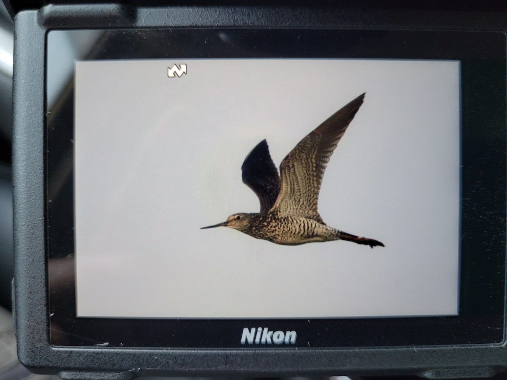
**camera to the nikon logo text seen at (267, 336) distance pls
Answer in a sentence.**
The camera's distance to the nikon logo text seen at (267, 336) comes out to 6.6 cm.

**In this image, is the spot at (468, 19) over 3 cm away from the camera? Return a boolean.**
true

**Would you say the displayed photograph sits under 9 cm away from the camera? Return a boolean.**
true

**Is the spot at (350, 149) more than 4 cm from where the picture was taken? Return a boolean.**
true

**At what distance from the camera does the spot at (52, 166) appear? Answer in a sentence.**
Looking through the camera, the spot at (52, 166) is about 6.5 cm away.

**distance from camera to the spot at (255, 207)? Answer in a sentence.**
The spot at (255, 207) lies at roughly 6.5 cm from the camera.

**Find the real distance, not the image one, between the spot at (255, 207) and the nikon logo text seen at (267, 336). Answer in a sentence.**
The spot at (255, 207) and the nikon logo text seen at (267, 336) are 2.3 cm apart.

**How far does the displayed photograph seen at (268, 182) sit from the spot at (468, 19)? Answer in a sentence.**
The actual distance between the spot at (468, 19) and the displayed photograph seen at (268, 182) is close to 4.4 cm.

